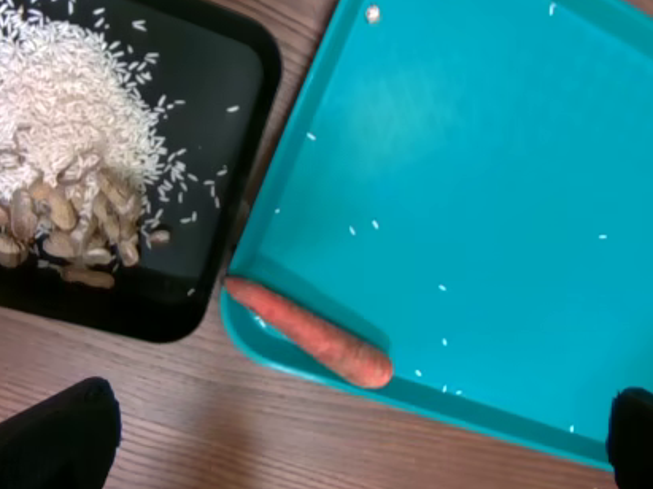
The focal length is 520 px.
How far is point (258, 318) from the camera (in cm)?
33.4
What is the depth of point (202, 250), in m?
0.320
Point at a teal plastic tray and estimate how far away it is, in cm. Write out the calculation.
Pixel: (539, 181)
Opposite edges: (455, 423), (635, 9)
Apparent size = sqrt((635 - 455)**2 + (423 - 9)**2) = 451 px
True size ~ 30.1 cm
Distance from the camera = focal length * true size / apparent size = 520 * 30.1 / 451 = 34.7 cm
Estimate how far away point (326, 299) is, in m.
0.341
